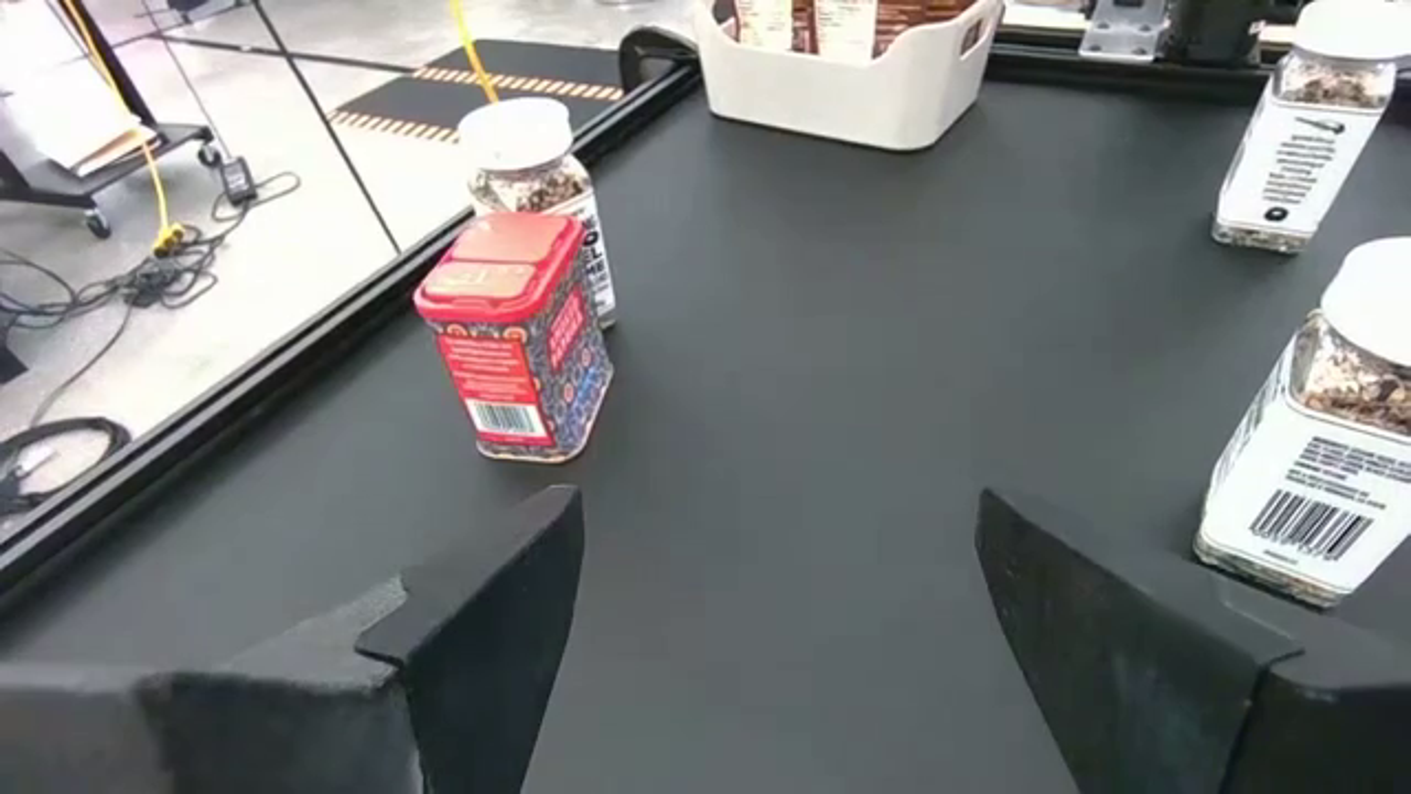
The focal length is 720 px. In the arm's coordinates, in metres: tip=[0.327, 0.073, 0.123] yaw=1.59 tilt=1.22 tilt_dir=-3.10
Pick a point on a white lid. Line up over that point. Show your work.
White lid: at (1370, 290)
Where the gripper would land: below the image
Error right in the image ≈ 0.156 m
Error up in the image ≈ 0.085 m
Image right, in the arm's axes = (cos(yaw), sin(yaw)) = (cos(1.59), sin(1.59)) = (-0.019, 1.000)
Image up, in the arm's axes = (-sin(yaw), cos(yaw)) = (-1.000, -0.019)
Move = error right · image right + error up · image up = 0.156 · (-0.019, 1.000) + 0.085 · (-1.000, -0.019) = (-0.088, 0.154) m
Target = tip + move = (0.327, 0.073) + (-0.088, 0.154) = (0.239, 0.227) m
Length of the move = √((-0.088)² + 0.154²) = 0.177 m
Already lined up (within 0.02 m)? 0.177 ≥ 0.02, so no
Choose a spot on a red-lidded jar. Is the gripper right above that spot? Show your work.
Red-lidded jar: at (501, 296)
Where the gripper would land: below the image
Error right in the image ≈ -0.085 m
Error up in the image ≈ 0.141 m
Image right, in the arm's axes = (cos(yaw), sin(yaw)) = (cos(1.59), sin(1.59)) = (-0.019, 1.000)
Image up, in the arm's axes = (-sin(yaw), cos(yaw)) = (-1.000, -0.019)
Move = error right · image right + error up · image up = -0.085 · (-0.019, 1.000) + 0.141 · (-1.000, -0.019) = (-0.139, -0.088) m
Target = tip + move = (0.327, 0.073) + (-0.139, -0.088) = (0.188, -0.015) m
Length of the move = √((-0.139)² + (-0.088)²) = 0.165 m
Lined up (within 0.02 m)? 0.165 ≥ 0.02, so no
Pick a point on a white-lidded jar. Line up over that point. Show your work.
White-lidded jar: at (532, 177)
Where the gripper would land: below the image
Error right in the image ≈ -0.086 m
Error up in the image ≈ 0.215 m
Image right, in the arm's axes = (cos(yaw), sin(yaw)) = (cos(1.59), sin(1.59)) = (-0.019, 1.000)
Image up, in the arm's axes = (-sin(yaw), cos(yaw)) = (-1.000, -0.019)
Move = error right · image right + error up · image up = -0.086 · (-0.019, 1.000) + 0.215 · (-1.000, -0.019) = (-0.213, -0.090) m
Target = tip + move = (0.327, 0.073) + (-0.213, -0.090) = (0.114, -0.017) m
Length of the move = √((-0.213)² + (-0.090)²) = 0.231 m
Already lined up (within 0.02 m)? 0.231 ≥ 0.02, so no
